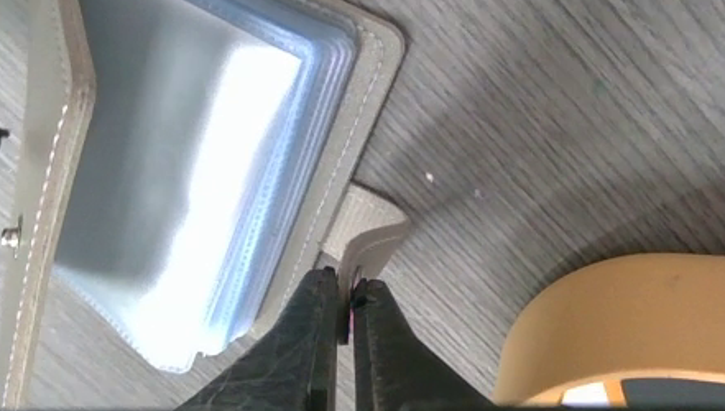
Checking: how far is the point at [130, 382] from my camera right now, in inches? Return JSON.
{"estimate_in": 10}

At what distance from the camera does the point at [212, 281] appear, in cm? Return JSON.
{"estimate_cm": 17}

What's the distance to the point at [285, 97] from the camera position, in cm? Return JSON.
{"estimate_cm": 14}

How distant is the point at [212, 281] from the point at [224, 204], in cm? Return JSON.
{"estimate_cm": 2}

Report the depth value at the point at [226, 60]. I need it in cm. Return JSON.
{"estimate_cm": 14}

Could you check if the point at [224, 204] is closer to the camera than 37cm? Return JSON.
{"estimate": true}

